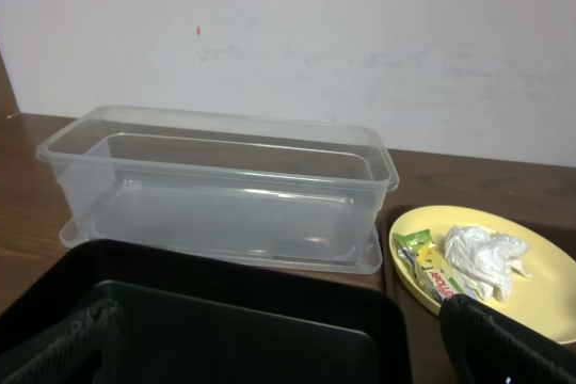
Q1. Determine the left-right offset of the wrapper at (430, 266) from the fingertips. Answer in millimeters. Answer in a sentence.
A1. The sideways correction needed to align the end effector with the wrapper at (430, 266) is 147 mm to the right.

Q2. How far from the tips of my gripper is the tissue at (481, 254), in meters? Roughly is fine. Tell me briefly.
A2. The tissue at (481, 254) lies roughly 0.29 m from the fingertips.

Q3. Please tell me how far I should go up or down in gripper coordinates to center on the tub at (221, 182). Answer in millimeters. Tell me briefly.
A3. You'd move 51 mm down.

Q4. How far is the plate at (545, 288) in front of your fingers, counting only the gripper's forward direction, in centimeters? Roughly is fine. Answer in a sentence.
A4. Depth-wise, along the approach, the plate at (545, 288) lies in front of the fingers by 19 cm.

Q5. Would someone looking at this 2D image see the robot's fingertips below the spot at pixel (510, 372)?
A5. No.

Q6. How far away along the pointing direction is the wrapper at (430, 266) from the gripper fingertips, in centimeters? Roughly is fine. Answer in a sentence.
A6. Along where the gripper points, the separation between its tips and the wrapper at (430, 266) is 20 cm.

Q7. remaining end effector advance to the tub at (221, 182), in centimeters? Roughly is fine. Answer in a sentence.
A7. For the fingertips to be even with the tub at (221, 182), the arm must advance 20 cm.

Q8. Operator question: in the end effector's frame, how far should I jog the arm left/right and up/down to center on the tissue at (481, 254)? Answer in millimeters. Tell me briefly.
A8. Go 187 mm to the right and 119 mm down.

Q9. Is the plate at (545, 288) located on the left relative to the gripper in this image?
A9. No.

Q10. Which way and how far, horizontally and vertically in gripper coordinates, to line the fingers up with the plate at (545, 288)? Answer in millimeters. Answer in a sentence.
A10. Move the gripper 261 mm to the right and 160 mm down.

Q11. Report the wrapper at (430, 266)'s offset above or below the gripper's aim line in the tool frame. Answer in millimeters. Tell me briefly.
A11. It's 141 mm down in the gripper's frame.

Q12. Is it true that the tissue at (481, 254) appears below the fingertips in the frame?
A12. No.

